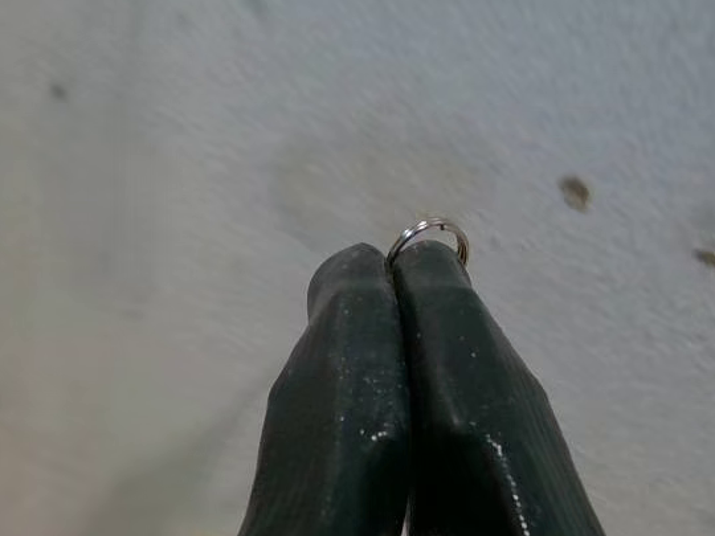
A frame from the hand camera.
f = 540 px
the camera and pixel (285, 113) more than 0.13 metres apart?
Yes.
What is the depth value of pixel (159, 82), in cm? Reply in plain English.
The camera sees pixel (159, 82) at a depth of 21.2 centimetres.
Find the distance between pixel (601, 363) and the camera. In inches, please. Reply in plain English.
Along the camera's viewing axis, pixel (601, 363) is 5.7 inches out.
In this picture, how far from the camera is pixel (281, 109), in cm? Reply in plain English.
Pixel (281, 109) sits 18.2 centimetres from the camera.
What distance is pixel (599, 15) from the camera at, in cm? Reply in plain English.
Pixel (599, 15) sits 12.4 centimetres from the camera.
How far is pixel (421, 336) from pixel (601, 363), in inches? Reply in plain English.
From pixel (421, 336) to pixel (601, 363) it is 3.8 inches.
